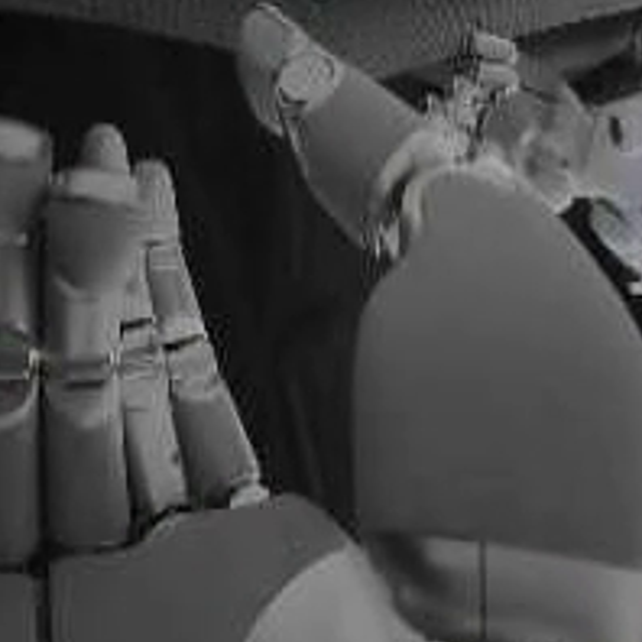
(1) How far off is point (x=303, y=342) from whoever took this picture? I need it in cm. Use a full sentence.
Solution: The z-distance from the camera to point (x=303, y=342) is 115.2 centimeters.
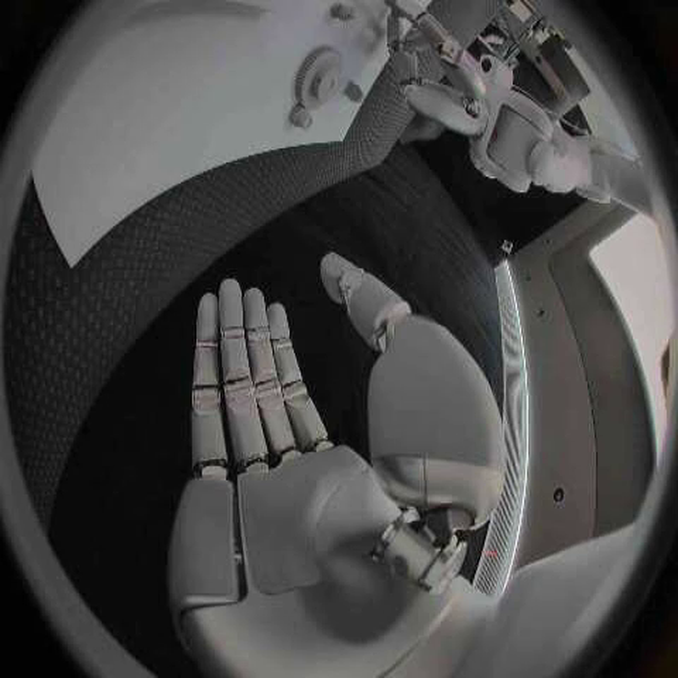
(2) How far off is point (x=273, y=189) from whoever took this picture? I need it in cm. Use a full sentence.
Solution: The z-distance from the camera to point (x=273, y=189) is 23.6 centimeters.
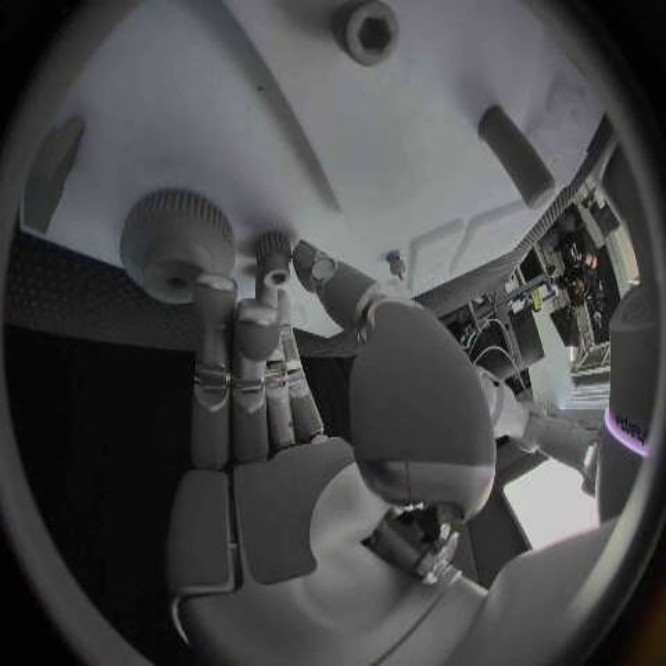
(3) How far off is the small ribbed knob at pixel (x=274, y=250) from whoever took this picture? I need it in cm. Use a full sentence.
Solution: The z-distance from the camera to the small ribbed knob at pixel (x=274, y=250) is 9.5 centimeters.
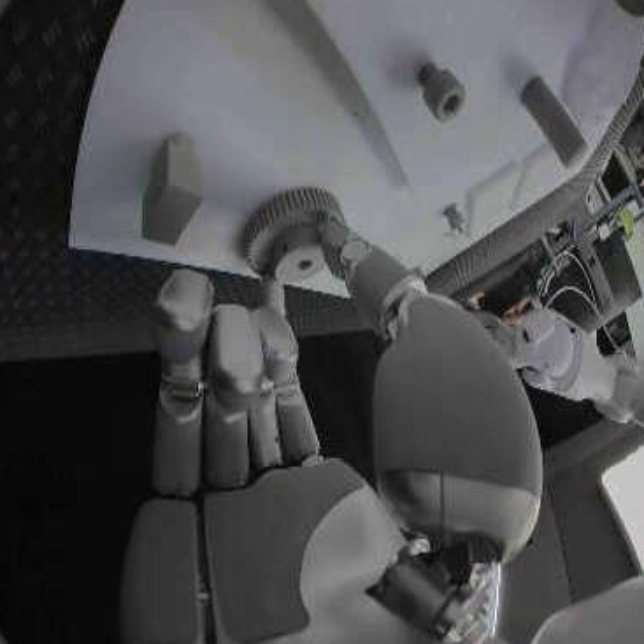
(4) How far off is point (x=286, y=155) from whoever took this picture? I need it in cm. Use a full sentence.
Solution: The z-distance from the camera to point (x=286, y=155) is 9.0 centimeters.
